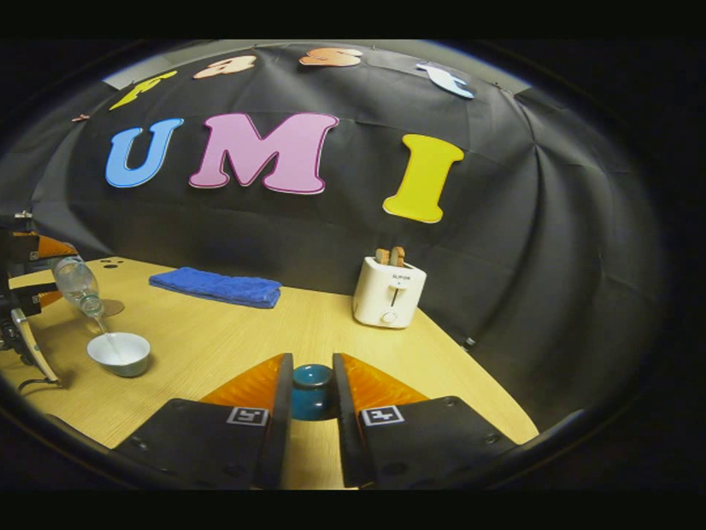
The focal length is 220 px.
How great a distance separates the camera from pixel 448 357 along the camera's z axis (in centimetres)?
36.6

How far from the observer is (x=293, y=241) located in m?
0.557

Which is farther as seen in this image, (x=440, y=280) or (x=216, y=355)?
(x=440, y=280)

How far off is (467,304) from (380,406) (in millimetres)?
712

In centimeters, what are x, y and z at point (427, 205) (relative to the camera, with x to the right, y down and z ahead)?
(21.0, -18.5, 55.9)

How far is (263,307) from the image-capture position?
0.434 meters

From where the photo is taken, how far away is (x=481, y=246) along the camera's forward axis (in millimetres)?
609

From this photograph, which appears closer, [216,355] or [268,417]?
[268,417]

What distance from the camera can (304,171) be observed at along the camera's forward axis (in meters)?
0.492

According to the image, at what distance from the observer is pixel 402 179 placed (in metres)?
0.529

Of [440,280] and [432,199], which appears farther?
[440,280]

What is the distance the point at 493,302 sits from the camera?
0.681 meters

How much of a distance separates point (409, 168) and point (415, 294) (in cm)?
36.4

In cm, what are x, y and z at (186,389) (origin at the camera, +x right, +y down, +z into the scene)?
(-17.3, 15.3, 14.9)

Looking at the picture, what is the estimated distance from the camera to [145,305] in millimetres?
279

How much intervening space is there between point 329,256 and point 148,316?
460 millimetres

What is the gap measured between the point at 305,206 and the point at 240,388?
50.8 cm

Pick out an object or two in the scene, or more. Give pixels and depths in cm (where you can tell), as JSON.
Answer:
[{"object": "tilted bottle", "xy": [78, 283]}, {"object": "teal teacup lid", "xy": [311, 391], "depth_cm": 10.6}, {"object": "folded blue towel", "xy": [215, 288], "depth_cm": 44.1}, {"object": "white toaster", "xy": [389, 291], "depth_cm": 42.7}, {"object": "wooden table", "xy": [251, 346], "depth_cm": 28.5}]
